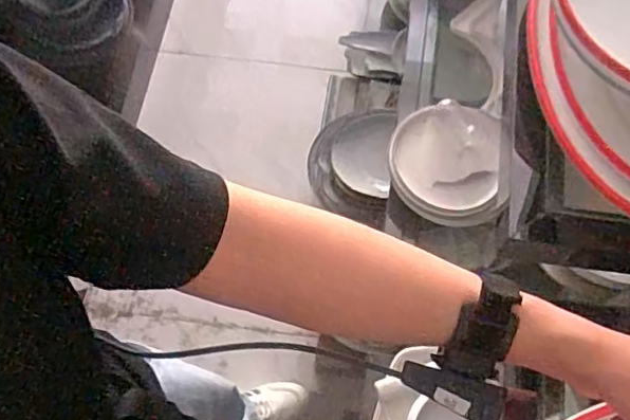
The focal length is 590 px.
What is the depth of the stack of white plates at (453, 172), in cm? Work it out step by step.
Edge pixels: (446, 99), (446, 227)
Real size ≈ 19.8 cm
Size in the image = 227 - 99 = 128 px
Distance = focal length × real size / size in the image = 590 × 19.8 / 128 = 91.3 cm
